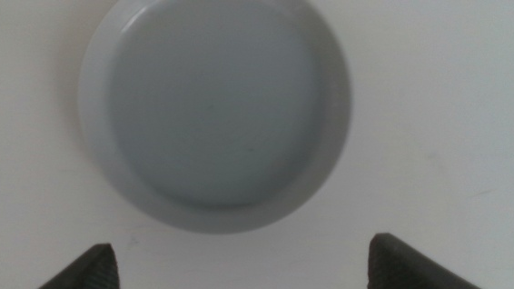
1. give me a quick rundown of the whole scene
A round, shallow grey dish with a raised rim sits on a pale, plain surface. Two dark gripper tips poke in at the bottom edge, one on the left and one towards the right. Nothing else stands out.
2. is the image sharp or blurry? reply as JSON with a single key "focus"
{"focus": "blurry"}
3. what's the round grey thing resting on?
a pale, plain surface
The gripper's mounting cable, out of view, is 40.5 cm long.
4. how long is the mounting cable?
40.5 cm
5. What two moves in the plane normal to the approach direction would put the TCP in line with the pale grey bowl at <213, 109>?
left: 0.018 m, then up: 0.002 m
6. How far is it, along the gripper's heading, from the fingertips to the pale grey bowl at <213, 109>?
about 0.194 m
